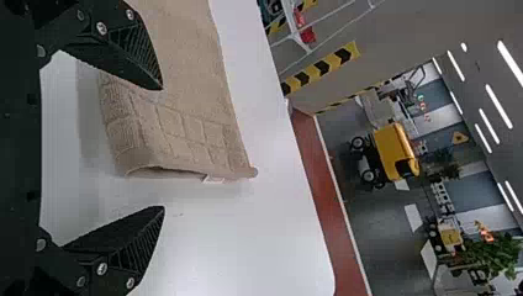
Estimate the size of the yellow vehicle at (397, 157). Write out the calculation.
Physical size ≈ 72.9 cm
Endpoints: (386, 127), (405, 177)
Size in the image = sqrt((405 - 386)^2 + (177 - 127)^2) = 53 px
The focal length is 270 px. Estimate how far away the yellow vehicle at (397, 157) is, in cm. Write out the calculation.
Distance = focal length * physical size / size in the image = 270 * 72.9 / 53 = 371.4 cm
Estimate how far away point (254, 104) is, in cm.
41.3
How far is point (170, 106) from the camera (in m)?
0.255
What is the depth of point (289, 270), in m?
0.324
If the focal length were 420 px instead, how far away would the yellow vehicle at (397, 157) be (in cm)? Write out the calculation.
Distance = focal length * physical size / size in the image = 420 * 72.9 / 53 = 577.7 cm
